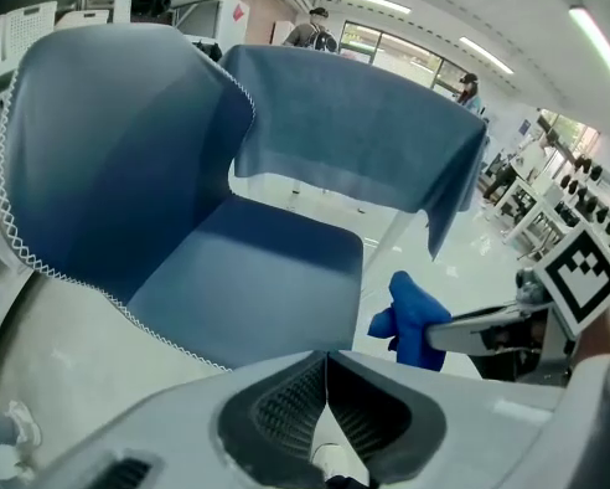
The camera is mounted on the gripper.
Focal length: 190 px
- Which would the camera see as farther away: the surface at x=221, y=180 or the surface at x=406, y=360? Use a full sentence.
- Comparing the surface at x=221, y=180 with the surface at x=406, y=360, the object at greater depth is the surface at x=221, y=180.
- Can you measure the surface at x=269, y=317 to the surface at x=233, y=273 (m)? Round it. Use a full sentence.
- Between the surface at x=269, y=317 and the surface at x=233, y=273, the distance is 0.11 meters.
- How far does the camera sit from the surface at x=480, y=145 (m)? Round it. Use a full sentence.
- The surface at x=480, y=145 is at a depth of 0.31 meters.
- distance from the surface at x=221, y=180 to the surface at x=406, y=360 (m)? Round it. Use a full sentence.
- Measured point to point, the surface at x=221, y=180 and the surface at x=406, y=360 are 0.52 meters apart.
